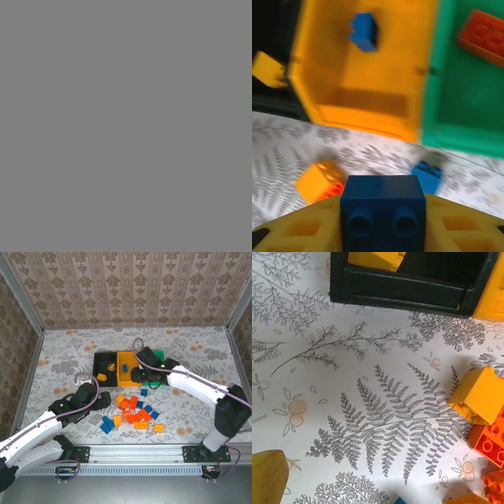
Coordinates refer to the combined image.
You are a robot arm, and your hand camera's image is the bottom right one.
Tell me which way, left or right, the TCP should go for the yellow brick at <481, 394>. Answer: right
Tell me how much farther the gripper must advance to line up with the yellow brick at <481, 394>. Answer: 0.101 metres
